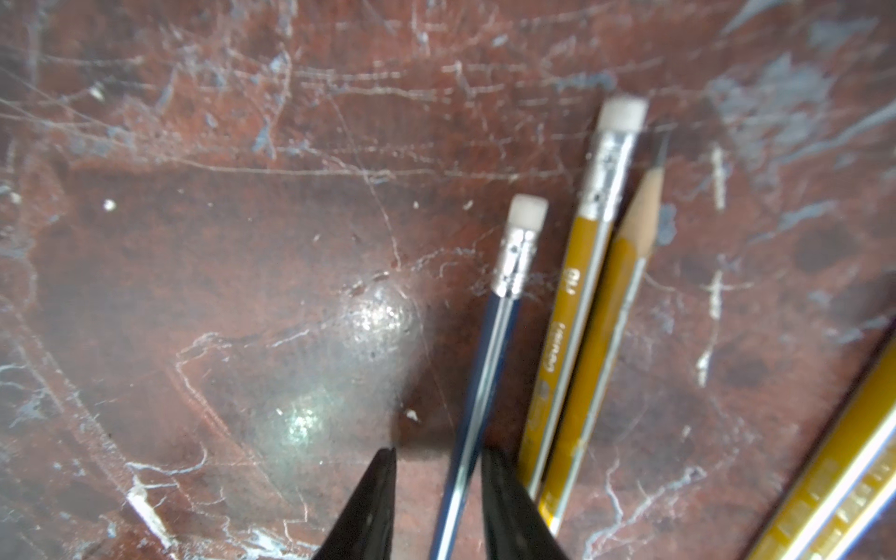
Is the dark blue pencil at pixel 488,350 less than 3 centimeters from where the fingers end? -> no
